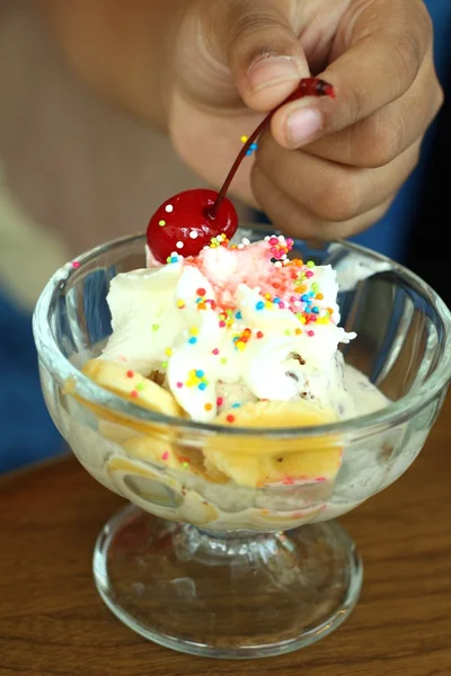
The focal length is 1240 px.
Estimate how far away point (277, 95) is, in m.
0.302
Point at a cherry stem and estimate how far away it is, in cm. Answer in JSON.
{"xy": [295, 95], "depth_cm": 30.1}
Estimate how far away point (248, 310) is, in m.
0.300
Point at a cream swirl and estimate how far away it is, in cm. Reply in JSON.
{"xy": [232, 327], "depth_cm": 30.1}
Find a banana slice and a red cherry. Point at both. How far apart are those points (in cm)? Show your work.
Banana slice: pixel (274, 452), depth ≈ 26.7 cm
Red cherry: pixel (205, 204), depth ≈ 31.7 cm
Gap across the image ≈ 6.1 cm
Depth gap = 31.7 - 26.7 = 5.0 cm
Distance = √(gap across the image² + depth gap²) = √(6.1² + 5.0²) = 7.9 cm
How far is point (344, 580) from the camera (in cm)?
32.6
